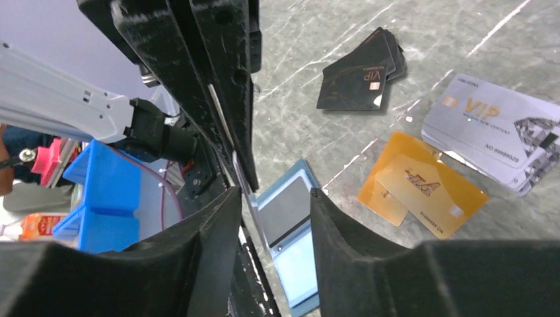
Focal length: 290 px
The picture puts the surface at (x=221, y=218) at a depth of 105 mm.
The picture puts the surface at (x=334, y=187) at a depth of 335 mm.
The picture puts the surface at (x=257, y=121) at a depth of 454 mm.
The picture puts the surface at (x=389, y=244) at a depth of 76 mm.
The picture puts the surface at (x=294, y=120) at a depth of 403 mm.
The picture puts the surface at (x=367, y=39) at a depth of 344 mm.
